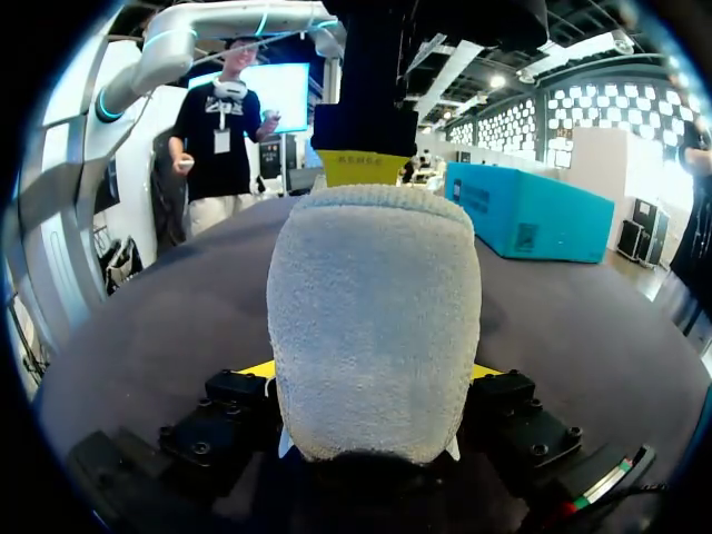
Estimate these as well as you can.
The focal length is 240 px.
Which is the more distant of the surface at [292, 177] and the surface at [193, 307]?

surface at [292, 177]

Give the depth of the surface at [480, 130] relative to the camera. Answer in millimeters.

6230

How far is it from the surface at [292, 177] over to the surface at [247, 294] in millimeters?

2563

Report the depth value at the surface at [198, 383]. Answer in millimeters.

122

the camera and the surface at [247, 294] more than 500 millimetres apart?

no

